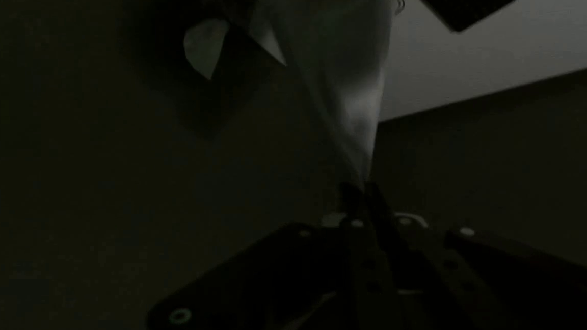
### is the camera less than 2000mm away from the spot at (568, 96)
yes

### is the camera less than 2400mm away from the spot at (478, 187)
yes

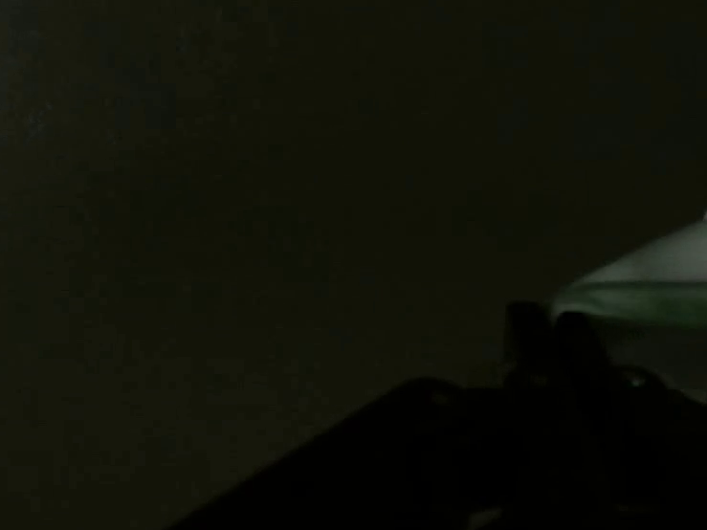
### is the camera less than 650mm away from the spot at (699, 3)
yes

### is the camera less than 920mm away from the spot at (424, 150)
yes

